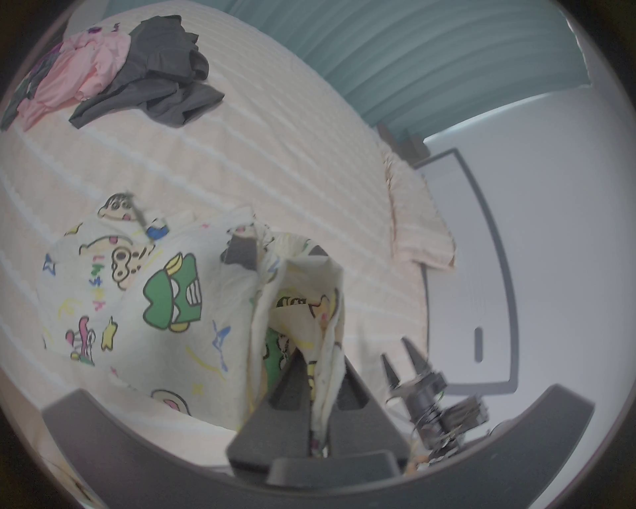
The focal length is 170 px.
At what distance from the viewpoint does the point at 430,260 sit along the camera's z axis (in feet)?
2.36

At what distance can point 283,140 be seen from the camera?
359mm

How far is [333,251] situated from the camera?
386mm

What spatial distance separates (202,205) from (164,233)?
7.4cm

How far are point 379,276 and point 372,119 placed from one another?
4.582 feet

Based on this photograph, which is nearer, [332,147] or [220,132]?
[220,132]

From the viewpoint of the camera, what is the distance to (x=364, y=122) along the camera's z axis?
90.7 cm

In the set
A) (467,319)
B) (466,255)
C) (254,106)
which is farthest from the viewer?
(466,255)

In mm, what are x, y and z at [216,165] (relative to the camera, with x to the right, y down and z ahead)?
(-165, -147, 237)

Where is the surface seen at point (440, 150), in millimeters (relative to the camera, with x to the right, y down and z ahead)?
(959, -814, 1038)

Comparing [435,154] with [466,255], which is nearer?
[466,255]

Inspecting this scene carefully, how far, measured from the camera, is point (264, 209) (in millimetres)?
287

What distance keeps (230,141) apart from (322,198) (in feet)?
0.78

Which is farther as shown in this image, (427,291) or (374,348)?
(427,291)

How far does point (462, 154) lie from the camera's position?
2.918ft

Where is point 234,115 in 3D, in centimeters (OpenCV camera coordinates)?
(-17.3, -29.1, 27.5)

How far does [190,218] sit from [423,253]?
2.643ft

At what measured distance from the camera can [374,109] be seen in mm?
1078

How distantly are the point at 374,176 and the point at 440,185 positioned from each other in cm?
62.4

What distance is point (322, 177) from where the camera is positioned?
423 mm

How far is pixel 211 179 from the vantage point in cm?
22.8

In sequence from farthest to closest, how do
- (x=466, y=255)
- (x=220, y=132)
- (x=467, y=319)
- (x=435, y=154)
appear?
(x=435, y=154), (x=466, y=255), (x=467, y=319), (x=220, y=132)

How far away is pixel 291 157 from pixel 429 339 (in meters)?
0.95
